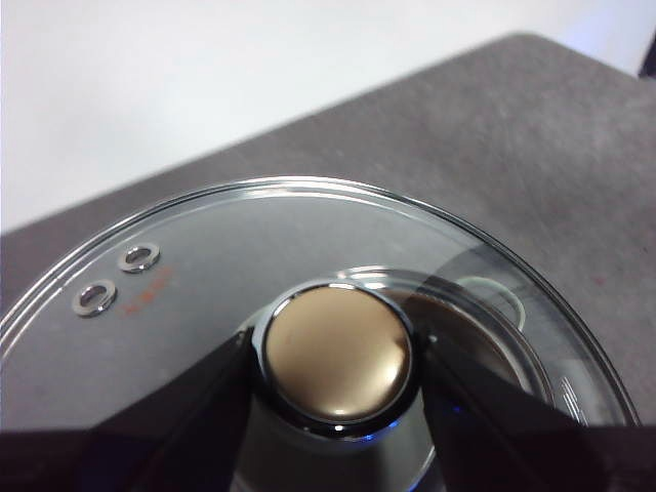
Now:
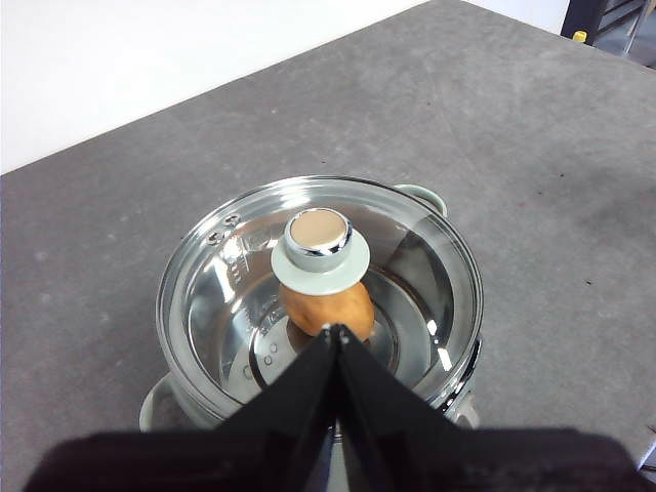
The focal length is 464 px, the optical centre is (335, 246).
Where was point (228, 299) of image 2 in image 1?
hidden
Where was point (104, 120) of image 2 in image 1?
[174, 154]
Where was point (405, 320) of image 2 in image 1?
hidden
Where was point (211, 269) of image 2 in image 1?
hidden
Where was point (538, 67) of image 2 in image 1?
[623, 118]
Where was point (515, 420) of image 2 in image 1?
out of view
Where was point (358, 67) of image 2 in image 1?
[428, 107]
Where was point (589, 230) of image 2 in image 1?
out of view
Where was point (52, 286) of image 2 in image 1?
hidden
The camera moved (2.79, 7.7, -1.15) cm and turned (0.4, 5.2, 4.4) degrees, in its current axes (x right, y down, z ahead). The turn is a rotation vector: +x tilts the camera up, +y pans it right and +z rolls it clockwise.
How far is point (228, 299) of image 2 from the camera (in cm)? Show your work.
Same point in image 1: hidden, so can't triangulate
Estimated depth ≈ 40.6 cm
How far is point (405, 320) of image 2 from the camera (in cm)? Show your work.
Same point in image 1: hidden, so can't triangulate
Estimated depth ≈ 43.8 cm
